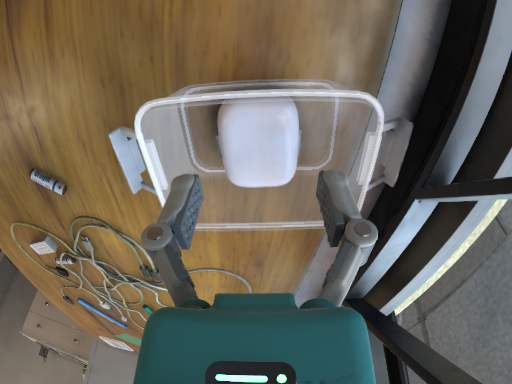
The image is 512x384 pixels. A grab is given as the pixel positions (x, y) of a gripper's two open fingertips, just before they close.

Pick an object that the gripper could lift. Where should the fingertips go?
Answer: [[26, 165], [74, 192]]

